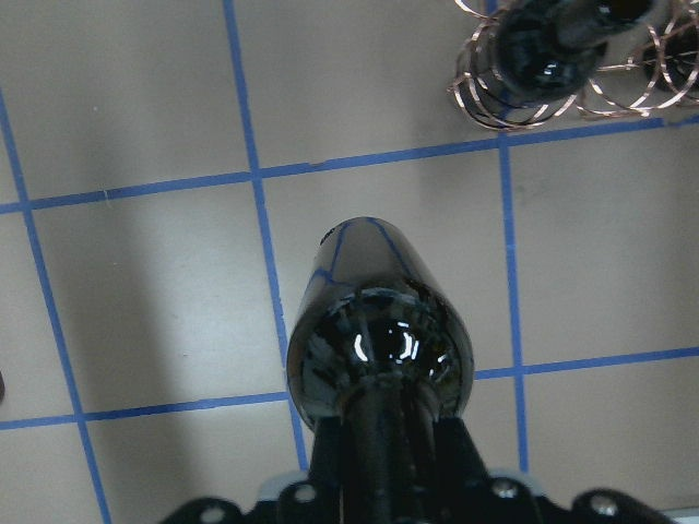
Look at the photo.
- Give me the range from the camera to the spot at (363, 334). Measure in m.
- 0.170m
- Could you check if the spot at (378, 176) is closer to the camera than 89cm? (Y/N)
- Y
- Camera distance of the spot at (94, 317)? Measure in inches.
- 21.2in
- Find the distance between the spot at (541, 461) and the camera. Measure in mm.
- 560mm
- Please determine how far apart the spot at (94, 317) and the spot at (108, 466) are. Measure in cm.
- 18.0cm
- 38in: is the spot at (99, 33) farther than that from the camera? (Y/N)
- N
